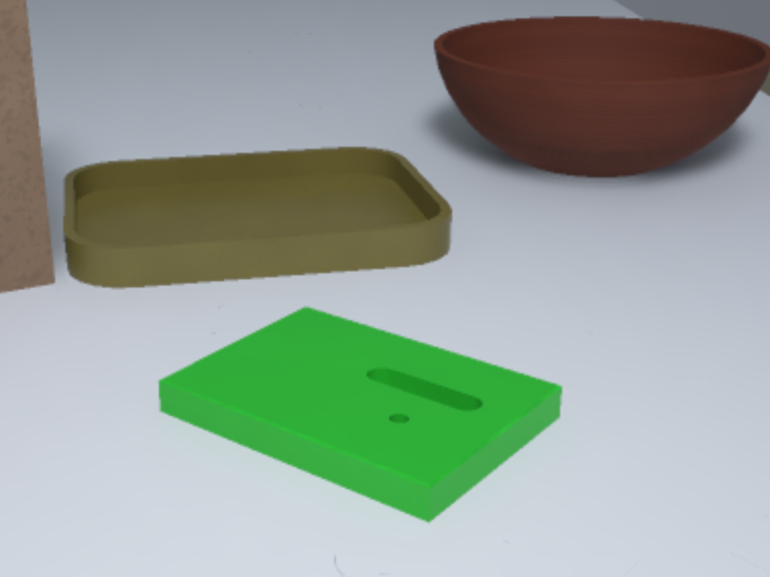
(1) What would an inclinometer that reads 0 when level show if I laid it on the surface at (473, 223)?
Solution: Approximately 0 degrees.
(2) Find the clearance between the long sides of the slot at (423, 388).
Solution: Approximately 0.7 cm.
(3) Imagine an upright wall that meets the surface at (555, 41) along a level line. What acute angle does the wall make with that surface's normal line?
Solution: Approximately 71 degrees.
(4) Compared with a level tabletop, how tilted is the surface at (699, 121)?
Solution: Approximately 62 degrees.
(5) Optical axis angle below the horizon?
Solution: Approximately 22 degrees.
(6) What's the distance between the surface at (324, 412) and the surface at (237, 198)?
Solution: Approximately 15.8 cm.
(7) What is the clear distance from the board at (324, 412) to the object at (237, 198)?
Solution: Approximately 4.0 cm.
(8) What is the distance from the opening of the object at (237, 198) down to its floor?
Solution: Approximately 0.9 cm.
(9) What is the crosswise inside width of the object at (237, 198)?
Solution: Approximately 8.0 cm.
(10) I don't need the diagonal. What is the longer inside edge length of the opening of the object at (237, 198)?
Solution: Approximately 10.7 cm.
